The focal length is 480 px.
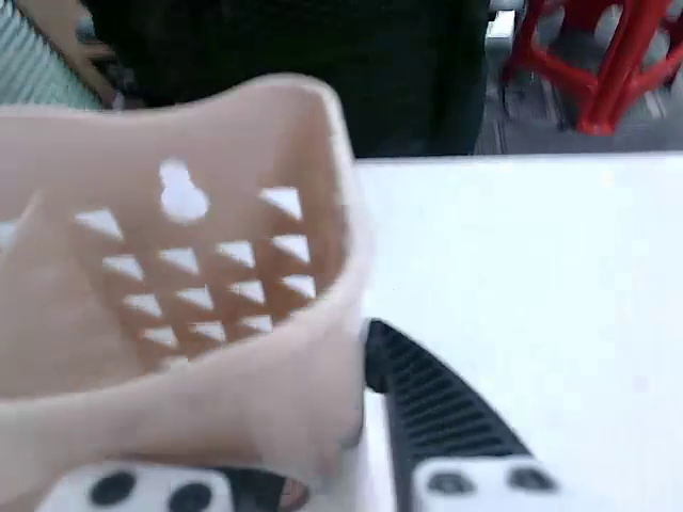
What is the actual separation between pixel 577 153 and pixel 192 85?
0.866 m

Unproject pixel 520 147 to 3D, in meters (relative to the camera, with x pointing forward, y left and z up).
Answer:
(1.092, -0.383, 0.246)

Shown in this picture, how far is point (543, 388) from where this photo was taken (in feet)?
0.697

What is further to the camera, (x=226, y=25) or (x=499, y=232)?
(x=226, y=25)

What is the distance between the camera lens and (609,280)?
23.4cm

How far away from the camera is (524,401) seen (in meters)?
0.210

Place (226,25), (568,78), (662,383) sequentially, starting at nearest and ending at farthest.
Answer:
(662,383) → (226,25) → (568,78)

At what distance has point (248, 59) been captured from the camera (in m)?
0.493

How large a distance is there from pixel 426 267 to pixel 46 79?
940mm

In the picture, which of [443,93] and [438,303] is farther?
[443,93]

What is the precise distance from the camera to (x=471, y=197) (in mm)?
265

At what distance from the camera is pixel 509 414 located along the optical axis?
0.208 metres

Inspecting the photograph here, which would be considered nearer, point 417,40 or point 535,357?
point 535,357

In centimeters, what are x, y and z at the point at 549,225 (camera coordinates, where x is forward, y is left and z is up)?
(25.2, -10.3, 1.6)

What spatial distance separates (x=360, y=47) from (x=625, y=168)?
0.997ft

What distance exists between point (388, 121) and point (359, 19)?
13.3 cm

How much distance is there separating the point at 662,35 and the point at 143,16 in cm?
113.5

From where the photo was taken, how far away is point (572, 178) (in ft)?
0.870

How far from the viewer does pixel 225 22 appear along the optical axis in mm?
464

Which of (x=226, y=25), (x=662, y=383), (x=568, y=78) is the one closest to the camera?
(x=662, y=383)

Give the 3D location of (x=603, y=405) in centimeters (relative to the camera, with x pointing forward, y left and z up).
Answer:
(20.7, -10.8, -6.4)

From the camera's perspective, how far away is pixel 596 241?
24.5cm

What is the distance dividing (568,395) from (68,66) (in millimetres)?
1019
